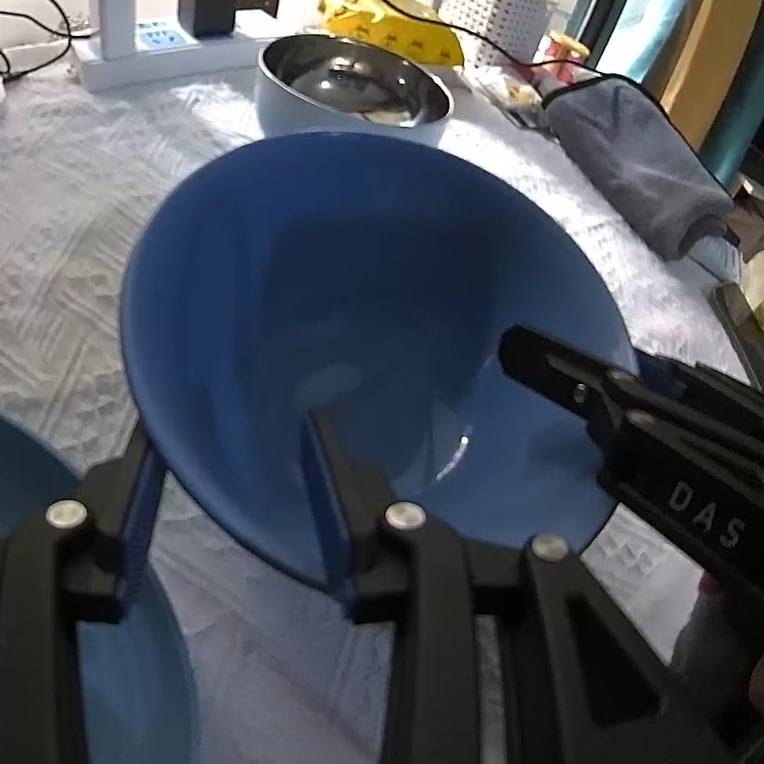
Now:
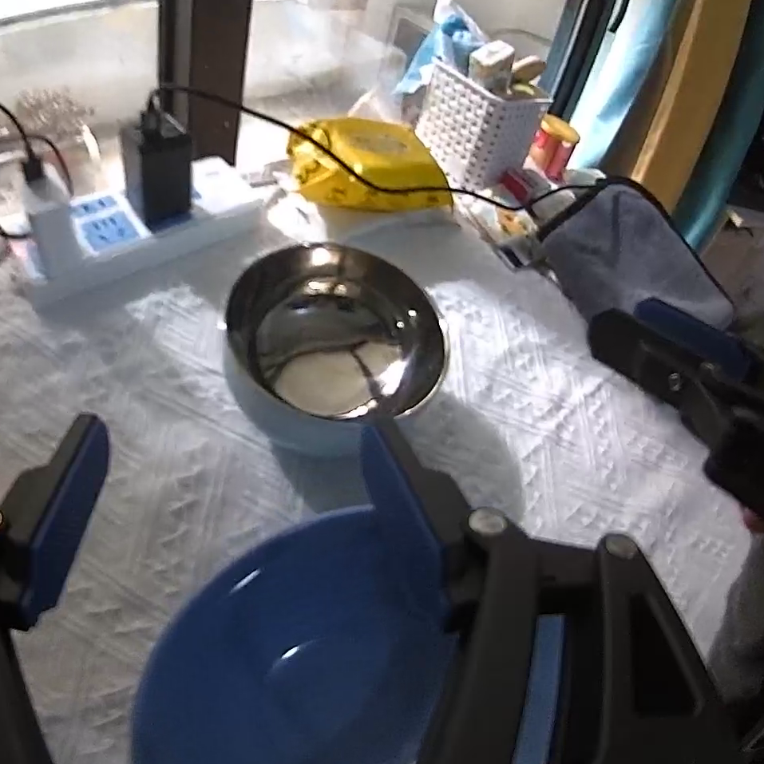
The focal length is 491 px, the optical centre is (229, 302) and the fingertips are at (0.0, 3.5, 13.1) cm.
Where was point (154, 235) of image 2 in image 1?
[201, 42]
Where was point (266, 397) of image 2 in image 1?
[292, 94]
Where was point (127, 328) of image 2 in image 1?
[169, 103]
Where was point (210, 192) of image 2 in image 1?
[251, 26]
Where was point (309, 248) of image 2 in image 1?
[335, 40]
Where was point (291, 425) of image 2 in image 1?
[314, 119]
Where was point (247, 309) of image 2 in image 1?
[281, 60]
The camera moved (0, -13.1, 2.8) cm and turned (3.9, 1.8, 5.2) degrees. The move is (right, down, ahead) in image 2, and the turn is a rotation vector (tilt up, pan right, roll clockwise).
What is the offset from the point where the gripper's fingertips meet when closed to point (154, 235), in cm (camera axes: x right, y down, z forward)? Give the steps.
In image 1: (201, 42)
Lens distortion: too large to triangulate
Estimated depth ≈ 33.4 cm
Right of the camera ≈ -5.2 cm
Down from the camera ≈ -4.7 cm
Offset = (right, down, depth) − fingertips = (-5.2, -4.7, 33.4) − (0.0, 3.5, 13.1) = (-5.2, -8.2, 20.3) cm
Would closing now pinch that exact spot? no
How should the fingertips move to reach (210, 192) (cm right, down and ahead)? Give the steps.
In image 1: (251, 26)
Lens distortion: too large to triangulate
Estimated depth ≈ 36.9 cm
Right of the camera ≈ -1.5 cm
Down from the camera ≈ -8.4 cm
Offset = (right, down, depth) − fingertips = (-1.5, -8.4, 36.9) − (0.0, 3.5, 13.1) = (-1.5, -11.9, 23.8) cm
Would closing now pinch that exact spot? no
